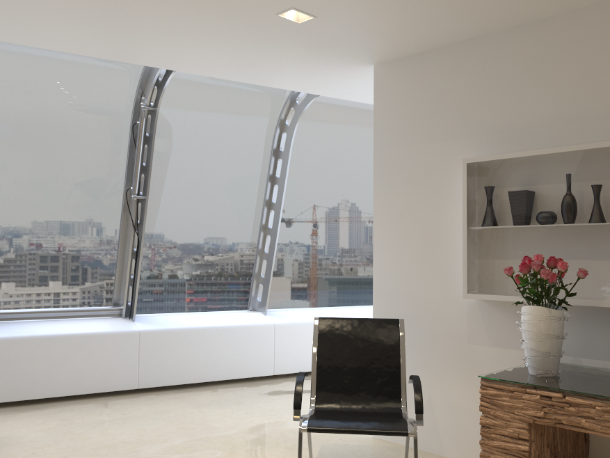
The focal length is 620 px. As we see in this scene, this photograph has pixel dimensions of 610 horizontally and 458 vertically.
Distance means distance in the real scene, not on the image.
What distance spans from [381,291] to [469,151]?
1.25 meters

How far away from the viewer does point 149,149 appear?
19.7 ft

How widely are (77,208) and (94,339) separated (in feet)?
4.24

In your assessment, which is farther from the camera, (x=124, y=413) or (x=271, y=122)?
(x=271, y=122)

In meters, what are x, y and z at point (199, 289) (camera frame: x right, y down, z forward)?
(-1.19, 0.69, 6.96)

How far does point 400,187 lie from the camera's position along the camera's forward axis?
4.67 m

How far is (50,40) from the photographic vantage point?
4.38m

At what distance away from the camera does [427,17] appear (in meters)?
3.93

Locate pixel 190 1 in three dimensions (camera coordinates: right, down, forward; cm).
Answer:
(-69, -137, 370)

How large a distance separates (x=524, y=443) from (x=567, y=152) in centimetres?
166

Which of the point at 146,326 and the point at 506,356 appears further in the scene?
the point at 146,326

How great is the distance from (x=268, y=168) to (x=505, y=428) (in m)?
4.43

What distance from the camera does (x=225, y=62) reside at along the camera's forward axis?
15.9ft

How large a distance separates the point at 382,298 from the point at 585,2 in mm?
2413

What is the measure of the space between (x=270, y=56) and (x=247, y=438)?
291 centimetres

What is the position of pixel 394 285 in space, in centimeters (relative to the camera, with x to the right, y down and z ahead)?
(67, 42, 467)

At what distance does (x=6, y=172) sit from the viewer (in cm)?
565

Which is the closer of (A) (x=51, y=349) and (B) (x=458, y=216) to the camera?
(B) (x=458, y=216)

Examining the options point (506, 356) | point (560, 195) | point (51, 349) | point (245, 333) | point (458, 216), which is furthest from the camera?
point (245, 333)

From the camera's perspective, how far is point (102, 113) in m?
5.94

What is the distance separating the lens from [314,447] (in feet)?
14.7

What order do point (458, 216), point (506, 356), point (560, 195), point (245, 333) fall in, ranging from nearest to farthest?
point (560, 195)
point (506, 356)
point (458, 216)
point (245, 333)

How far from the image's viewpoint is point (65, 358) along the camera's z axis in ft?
18.9
